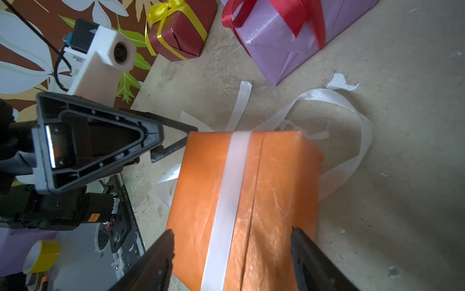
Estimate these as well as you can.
Where is the orange box seen at x=278, y=200 relative to the small orange sticker seen at x=96, y=215 in the image, left or right?
right
Does the small orange sticker seen at x=96, y=215 lie farther from the camera than the orange box seen at x=278, y=200, or closer to it?
farther
